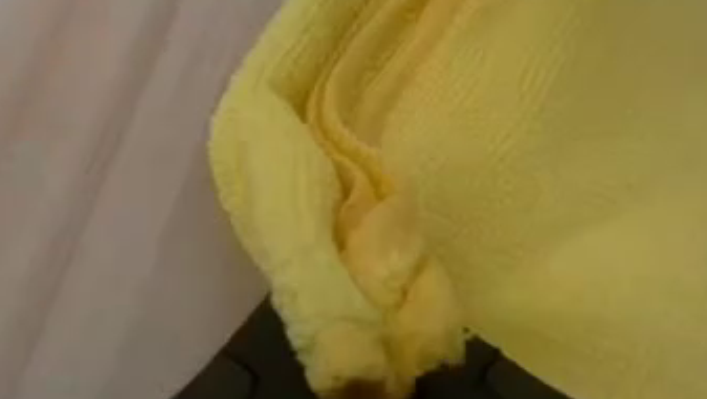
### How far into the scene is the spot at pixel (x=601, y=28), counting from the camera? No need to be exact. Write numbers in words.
One hundred twenty-four millimetres

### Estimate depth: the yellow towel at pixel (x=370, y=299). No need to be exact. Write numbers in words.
Ninety-one millimetres

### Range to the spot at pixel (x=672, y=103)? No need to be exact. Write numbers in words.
One hundred twenty-nine millimetres

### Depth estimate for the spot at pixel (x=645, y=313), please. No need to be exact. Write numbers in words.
One hundred twelve millimetres

